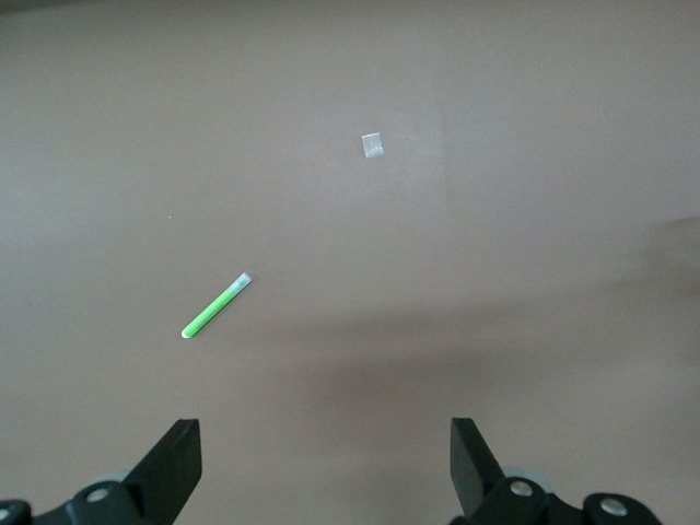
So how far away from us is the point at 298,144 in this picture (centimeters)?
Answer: about 57.6 centimeters
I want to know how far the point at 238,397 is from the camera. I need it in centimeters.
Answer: about 62.4 centimeters
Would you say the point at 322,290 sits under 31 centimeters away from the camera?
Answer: no
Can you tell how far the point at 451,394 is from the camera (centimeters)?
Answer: about 59.2 centimeters
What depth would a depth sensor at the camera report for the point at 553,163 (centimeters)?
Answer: about 54.6 centimeters
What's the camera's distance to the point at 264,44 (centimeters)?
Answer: about 56.6 centimeters
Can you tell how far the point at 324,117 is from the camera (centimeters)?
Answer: about 56.9 centimeters
